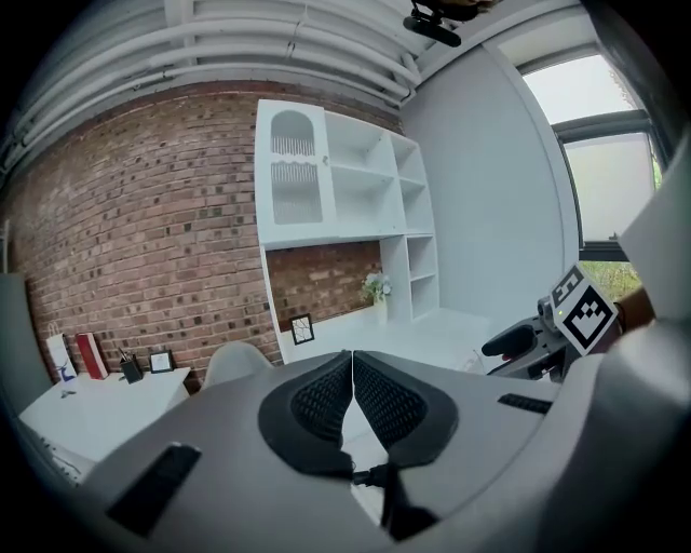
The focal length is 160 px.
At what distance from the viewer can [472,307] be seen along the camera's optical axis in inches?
43.00

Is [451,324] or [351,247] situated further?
[351,247]

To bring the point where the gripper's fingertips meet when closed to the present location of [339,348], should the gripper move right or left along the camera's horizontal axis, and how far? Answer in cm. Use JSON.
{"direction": "left", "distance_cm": 5.6}

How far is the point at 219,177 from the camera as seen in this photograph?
25.39 inches

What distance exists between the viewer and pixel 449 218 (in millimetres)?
1145

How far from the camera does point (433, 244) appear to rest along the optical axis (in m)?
0.998

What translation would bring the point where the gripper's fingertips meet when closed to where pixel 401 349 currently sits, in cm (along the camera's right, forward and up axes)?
(21.6, 55.1, -27.4)

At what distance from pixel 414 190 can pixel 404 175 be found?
156 millimetres

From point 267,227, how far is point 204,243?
448 millimetres

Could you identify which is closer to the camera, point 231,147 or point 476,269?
point 231,147

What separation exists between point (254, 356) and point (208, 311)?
0.326 metres

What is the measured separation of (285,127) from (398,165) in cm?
86.6

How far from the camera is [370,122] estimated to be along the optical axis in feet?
3.571

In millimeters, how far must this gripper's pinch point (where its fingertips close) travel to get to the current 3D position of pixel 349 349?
674

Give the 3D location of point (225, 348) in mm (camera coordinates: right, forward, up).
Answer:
(-642, 683, -382)

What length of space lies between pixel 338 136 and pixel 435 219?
0.979 metres

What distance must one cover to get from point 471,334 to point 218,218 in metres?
1.368

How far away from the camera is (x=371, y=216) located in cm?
102.1

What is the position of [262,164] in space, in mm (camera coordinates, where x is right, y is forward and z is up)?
(-313, 486, 397)

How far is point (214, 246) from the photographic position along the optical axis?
0.667 metres

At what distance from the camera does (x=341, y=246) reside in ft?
3.299

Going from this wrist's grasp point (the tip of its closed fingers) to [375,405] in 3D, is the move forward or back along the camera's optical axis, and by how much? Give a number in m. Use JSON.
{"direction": "back", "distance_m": 0.031}

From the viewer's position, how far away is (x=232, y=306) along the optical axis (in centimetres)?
72.2

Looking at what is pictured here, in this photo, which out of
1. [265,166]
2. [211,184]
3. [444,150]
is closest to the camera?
[265,166]

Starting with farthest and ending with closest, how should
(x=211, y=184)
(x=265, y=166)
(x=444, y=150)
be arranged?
(x=444, y=150) → (x=211, y=184) → (x=265, y=166)

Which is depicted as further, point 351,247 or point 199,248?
point 351,247

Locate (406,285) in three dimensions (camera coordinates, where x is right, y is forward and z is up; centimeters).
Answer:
(32.1, 89.8, -6.4)
